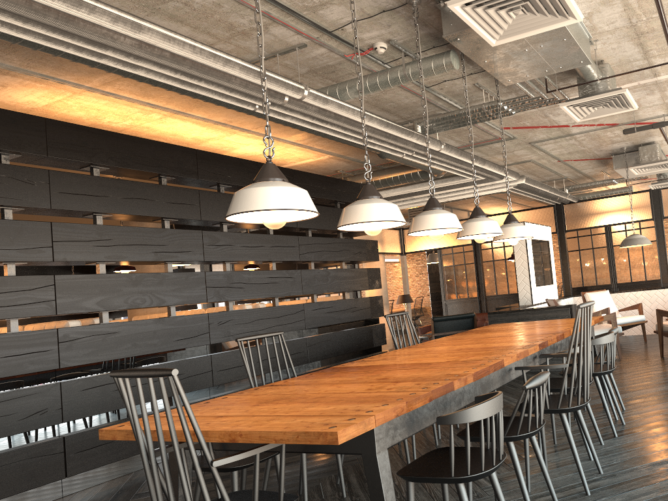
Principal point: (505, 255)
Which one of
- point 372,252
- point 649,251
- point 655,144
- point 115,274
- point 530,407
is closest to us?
point 530,407

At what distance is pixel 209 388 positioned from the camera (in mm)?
5007

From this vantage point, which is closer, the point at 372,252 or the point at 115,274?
the point at 115,274

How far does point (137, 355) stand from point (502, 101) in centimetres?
380

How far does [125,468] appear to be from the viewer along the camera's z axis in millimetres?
4266

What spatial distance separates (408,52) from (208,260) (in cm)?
272

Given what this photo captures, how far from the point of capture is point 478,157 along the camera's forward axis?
22.1 feet

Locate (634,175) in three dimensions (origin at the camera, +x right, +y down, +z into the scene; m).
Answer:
(2.26, -1.43, 9.59)

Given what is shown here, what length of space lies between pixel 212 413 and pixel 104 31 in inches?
86.4

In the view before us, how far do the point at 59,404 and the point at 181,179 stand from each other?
2118 mm

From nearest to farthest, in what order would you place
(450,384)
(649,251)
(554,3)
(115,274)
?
(450,384)
(554,3)
(115,274)
(649,251)

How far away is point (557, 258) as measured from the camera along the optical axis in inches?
642

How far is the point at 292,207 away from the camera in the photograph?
6.98ft

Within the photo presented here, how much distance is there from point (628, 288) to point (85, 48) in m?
10.3

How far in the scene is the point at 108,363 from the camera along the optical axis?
167 inches

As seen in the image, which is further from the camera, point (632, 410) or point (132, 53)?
point (632, 410)

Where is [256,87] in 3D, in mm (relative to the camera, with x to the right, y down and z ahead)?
(-1757, -1183, 3815)

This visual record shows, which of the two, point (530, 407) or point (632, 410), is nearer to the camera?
point (530, 407)

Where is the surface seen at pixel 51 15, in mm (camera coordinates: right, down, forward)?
(-2236, -1183, 2667)

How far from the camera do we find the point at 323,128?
4879mm

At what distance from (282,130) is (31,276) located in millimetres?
2766

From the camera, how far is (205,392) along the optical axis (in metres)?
4.97

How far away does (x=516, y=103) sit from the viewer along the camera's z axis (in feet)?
17.2
